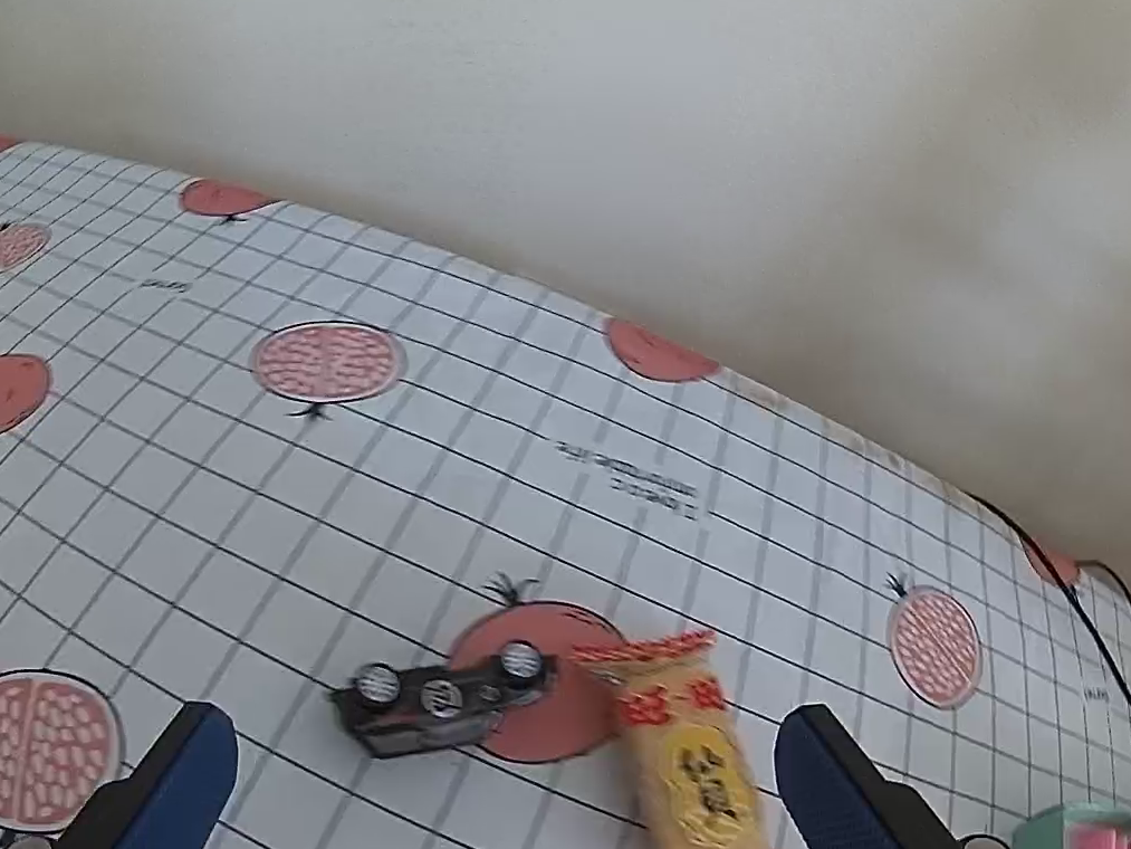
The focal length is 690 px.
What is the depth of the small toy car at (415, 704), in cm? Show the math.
Physical size ≈ 6.6 cm
Opposite edges: (338, 717), (551, 683)
Size in the image = √((551 - 338)² + (717 - 683)²) = 216 px
Distance from the camera = focal length · physical size / size in the image = 690 · 6.6 / 216 = 21.1 cm
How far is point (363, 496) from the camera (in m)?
0.274
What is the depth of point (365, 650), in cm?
23.5
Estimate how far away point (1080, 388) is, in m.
0.333
